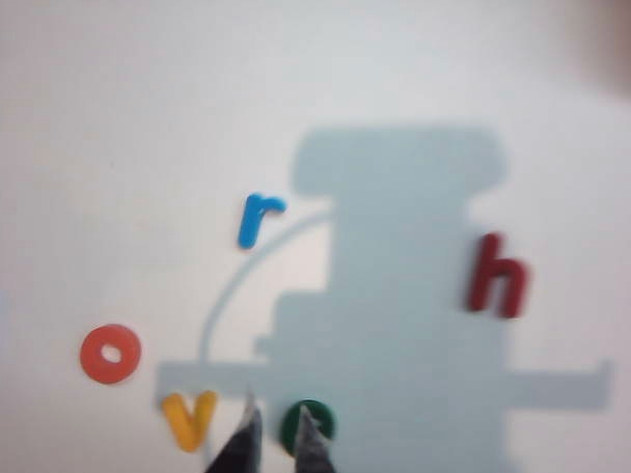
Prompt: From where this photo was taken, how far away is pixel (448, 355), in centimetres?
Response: 19.5 cm

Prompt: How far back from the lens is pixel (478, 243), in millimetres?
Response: 193 mm

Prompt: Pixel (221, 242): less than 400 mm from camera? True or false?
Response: True

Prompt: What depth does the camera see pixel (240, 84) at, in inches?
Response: 8.0 in

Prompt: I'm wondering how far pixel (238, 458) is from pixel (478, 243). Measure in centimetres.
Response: 14.3 cm

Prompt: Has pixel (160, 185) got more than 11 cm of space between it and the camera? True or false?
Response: True

